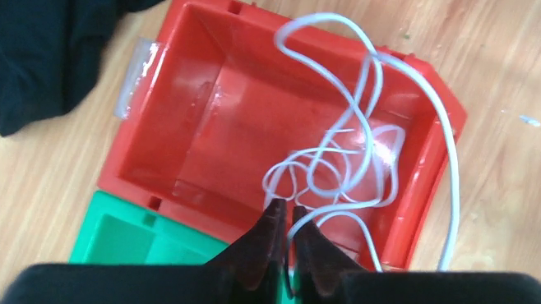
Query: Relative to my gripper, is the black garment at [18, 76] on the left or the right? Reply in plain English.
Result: Pretty sure it's left.
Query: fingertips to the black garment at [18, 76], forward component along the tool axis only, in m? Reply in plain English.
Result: Roughly 0.100 meters.
